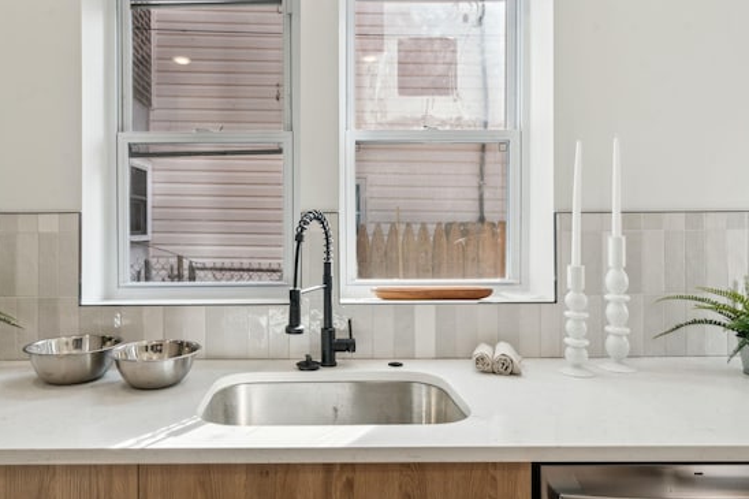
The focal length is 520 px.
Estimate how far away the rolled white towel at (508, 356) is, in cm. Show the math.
Opposite edges: (505, 341), (505, 375)
Physical size ~ 10.3 cm
Apparent size = 375 - 341 = 34 px
Distance from the camera = focal length * physical size / apparent size = 520 * 10.3 / 34 = 157.5 cm
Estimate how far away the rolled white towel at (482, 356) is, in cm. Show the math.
Opposite edges: (482, 343), (482, 373)
Physical size ~ 9.2 cm
Apparent size = 373 - 343 = 30 px
Distance from the camera = focal length * physical size / apparent size = 520 * 9.2 / 30 = 159.5 cm
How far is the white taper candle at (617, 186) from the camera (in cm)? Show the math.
Opposite edges: (616, 137), (616, 236)
Physical size ~ 30.3 cm
Apparent size = 236 - 137 = 99 px
Distance from the camera = focal length * physical size / apparent size = 520 * 30.3 / 99 = 159.2 cm
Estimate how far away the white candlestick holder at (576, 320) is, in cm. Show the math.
Opposite edges: (578, 264), (578, 376)
Physical size ~ 34.3 cm
Apparent size = 376 - 264 = 112 px
Distance from the camera = focal length * physical size / apparent size = 520 * 34.3 / 112 = 159.2 cm
